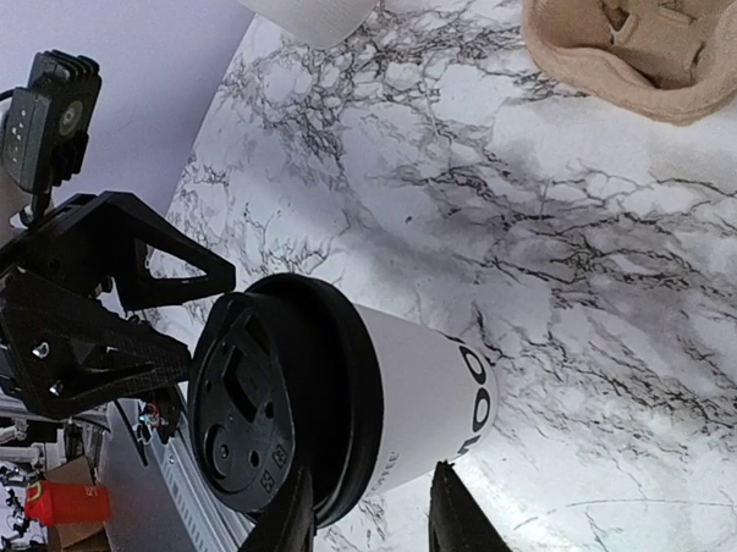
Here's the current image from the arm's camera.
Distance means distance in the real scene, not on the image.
- spatial distance the spot at (648,520) to the spot at (174,434): 18.4 in.
- camera-to-spot at (667,163) distance: 5.9 in.
- range offset the spot at (482,226) behind the spot at (648,520): 3.5 in.
- the spot at (193,393) to the spot at (115,410) dist: 25.8 in.
- the spot at (523,28) depth (from camera): 6.0 in.
- the spot at (115,410) depth (from camera): 24.9 in.
- the spot at (193,393)/the spot at (174,434) closer to camera: The spot at (193,393).
- Distance (the spot at (482,226), the spot at (523,28)): 4.0 in.
